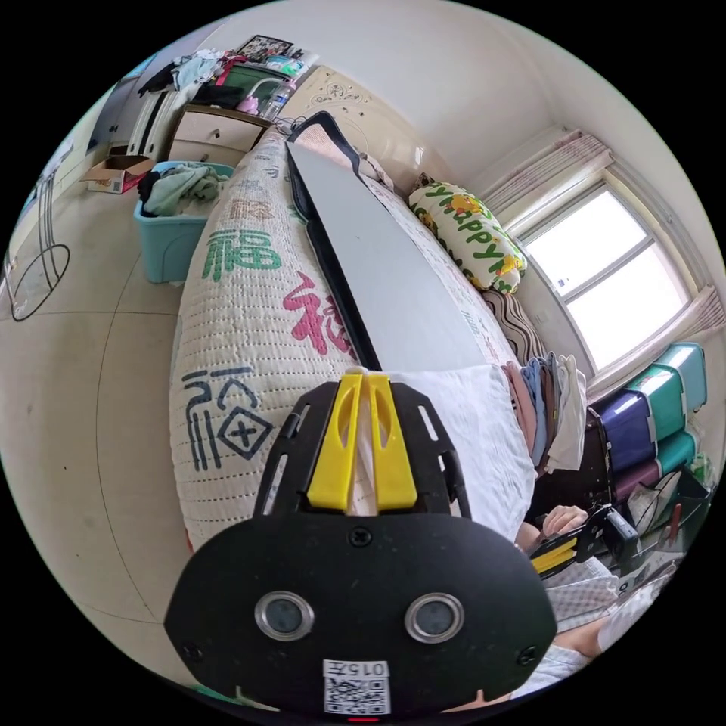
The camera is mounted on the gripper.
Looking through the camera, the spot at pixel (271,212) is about 243 millimeters away.
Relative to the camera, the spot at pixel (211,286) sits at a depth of 151 millimeters.
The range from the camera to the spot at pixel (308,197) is 313 millimeters.
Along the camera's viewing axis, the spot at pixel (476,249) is 1084 millimeters out.
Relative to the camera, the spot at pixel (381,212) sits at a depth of 591 millimeters.
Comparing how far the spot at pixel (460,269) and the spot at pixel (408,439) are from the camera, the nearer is the spot at pixel (408,439).
